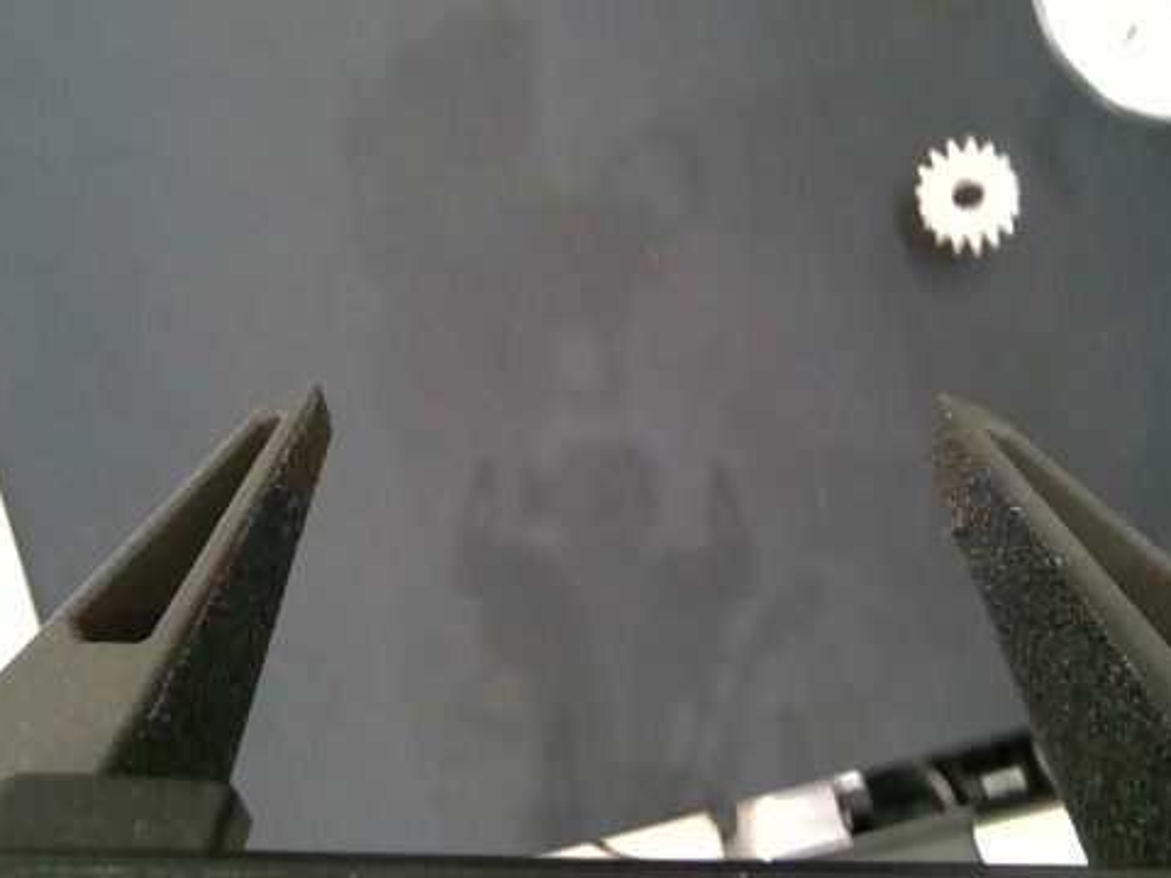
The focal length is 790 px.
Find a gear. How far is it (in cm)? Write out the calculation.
Location: (969, 193)
Edges: (967, 137), (967, 247)
Span in pixels = 247 - 137 = 110 px
Physical span ≈ 4.6 cm
Depth = focal length · physical span / span in pixels = 790 · 4.6 / 110 = 33.0 cm
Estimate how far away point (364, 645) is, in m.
0.362
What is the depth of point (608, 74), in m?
0.353
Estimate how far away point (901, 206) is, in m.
0.350
